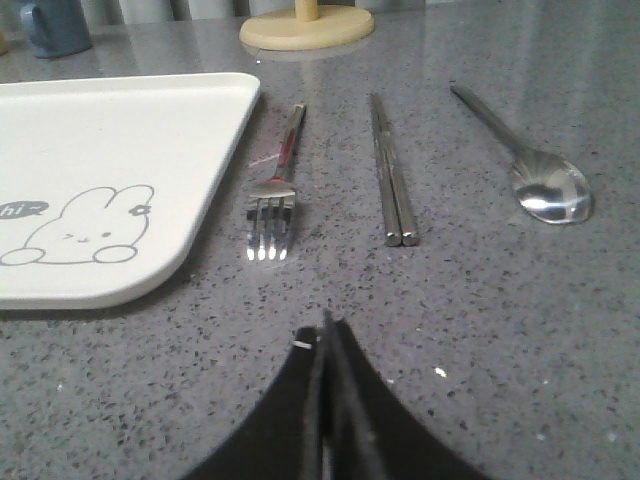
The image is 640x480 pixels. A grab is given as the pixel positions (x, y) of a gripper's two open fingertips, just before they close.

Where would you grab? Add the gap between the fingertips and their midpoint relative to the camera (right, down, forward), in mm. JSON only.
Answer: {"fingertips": [[226, 220], [319, 206]], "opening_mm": 47, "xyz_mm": [-22, -8, 248]}

